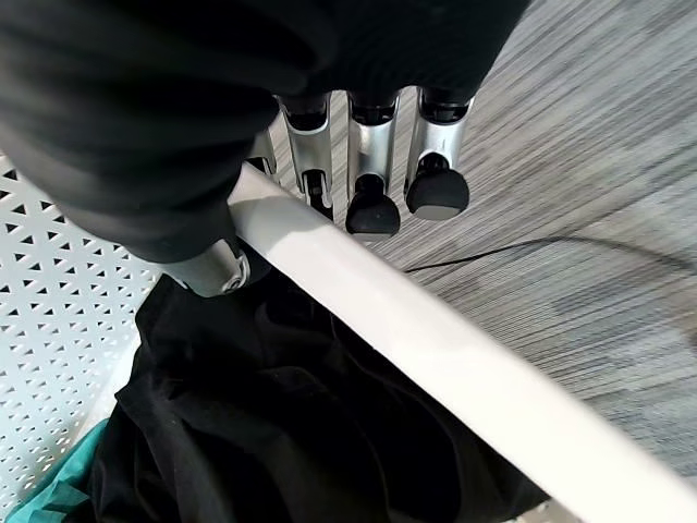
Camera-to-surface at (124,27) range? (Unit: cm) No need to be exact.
3 centimetres

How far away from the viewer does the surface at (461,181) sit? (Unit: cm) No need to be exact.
11 centimetres

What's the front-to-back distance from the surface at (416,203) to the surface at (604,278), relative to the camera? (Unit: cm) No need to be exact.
46 centimetres

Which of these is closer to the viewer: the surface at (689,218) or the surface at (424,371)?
the surface at (424,371)

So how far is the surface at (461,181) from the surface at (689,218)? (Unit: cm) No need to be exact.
63 centimetres

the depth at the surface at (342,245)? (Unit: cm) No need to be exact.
9 centimetres

